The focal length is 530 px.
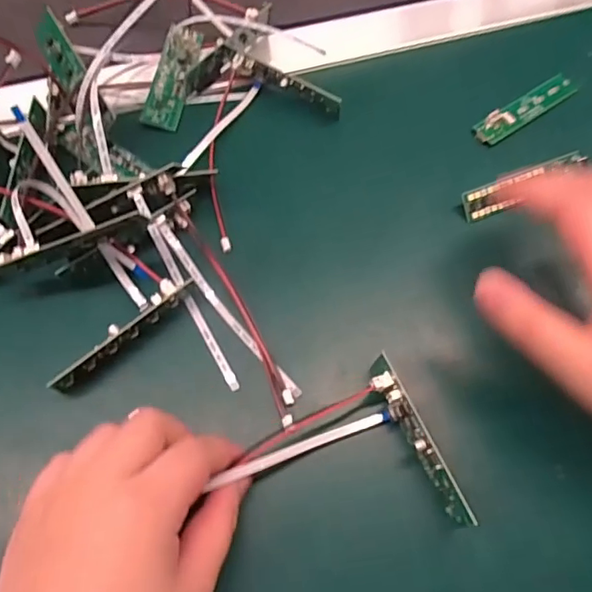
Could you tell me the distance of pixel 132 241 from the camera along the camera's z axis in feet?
0.941

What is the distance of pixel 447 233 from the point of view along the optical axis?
0.324 meters

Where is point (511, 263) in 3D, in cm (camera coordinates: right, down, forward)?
(12.7, -1.9, 31.3)

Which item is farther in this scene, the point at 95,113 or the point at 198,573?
the point at 95,113

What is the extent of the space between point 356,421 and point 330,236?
114mm

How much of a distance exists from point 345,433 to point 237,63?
0.231m

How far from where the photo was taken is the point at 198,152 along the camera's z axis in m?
0.314

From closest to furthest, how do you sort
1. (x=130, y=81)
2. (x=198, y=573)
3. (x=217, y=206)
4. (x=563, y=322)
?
(x=198, y=573), (x=563, y=322), (x=217, y=206), (x=130, y=81)

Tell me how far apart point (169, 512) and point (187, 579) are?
0.027m

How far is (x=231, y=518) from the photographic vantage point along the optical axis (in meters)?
0.220

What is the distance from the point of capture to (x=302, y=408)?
263 mm

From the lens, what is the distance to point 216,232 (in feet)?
0.974

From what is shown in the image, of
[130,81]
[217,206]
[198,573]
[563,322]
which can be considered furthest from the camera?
[130,81]

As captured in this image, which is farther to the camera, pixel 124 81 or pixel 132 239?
pixel 124 81

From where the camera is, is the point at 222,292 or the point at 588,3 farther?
the point at 588,3

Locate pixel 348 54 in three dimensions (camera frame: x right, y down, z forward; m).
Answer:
(0.035, -0.164, 0.361)

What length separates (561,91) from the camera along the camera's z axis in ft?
1.164

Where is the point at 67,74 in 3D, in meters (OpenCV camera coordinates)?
(-0.132, -0.128, 0.307)

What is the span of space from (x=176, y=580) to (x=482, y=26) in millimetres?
380

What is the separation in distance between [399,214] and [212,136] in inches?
4.88

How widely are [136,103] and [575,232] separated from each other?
261mm

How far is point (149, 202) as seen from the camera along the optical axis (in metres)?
0.273

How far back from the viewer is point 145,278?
0.276 m
